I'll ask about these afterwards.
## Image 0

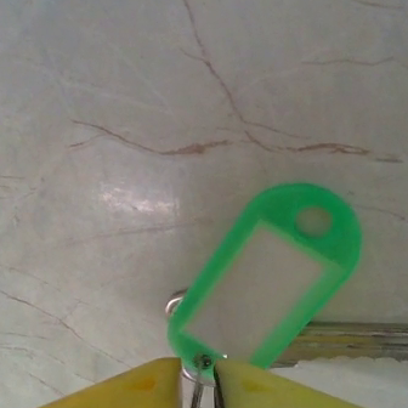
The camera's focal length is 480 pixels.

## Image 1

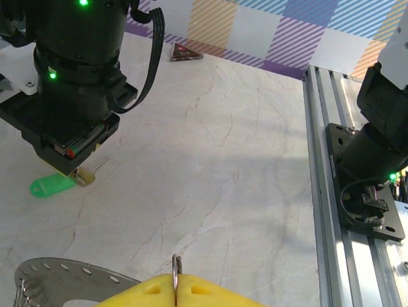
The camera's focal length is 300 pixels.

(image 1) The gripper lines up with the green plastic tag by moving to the left.
